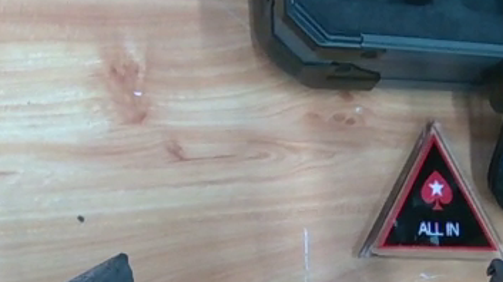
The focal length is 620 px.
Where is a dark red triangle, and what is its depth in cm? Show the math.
Pixel: (432, 222)
Edges: (430, 257), (434, 123)
Apparent size = sqrt((434 - 430)^2 + (257 - 123)^2) = 134 px
Physical size: about 5.9 cm
Depth = focal length * physical size / apparent size = 620 * 5.9 / 134 = 27.3 cm
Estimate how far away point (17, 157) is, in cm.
21.8
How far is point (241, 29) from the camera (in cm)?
25.6
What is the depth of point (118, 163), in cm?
23.0
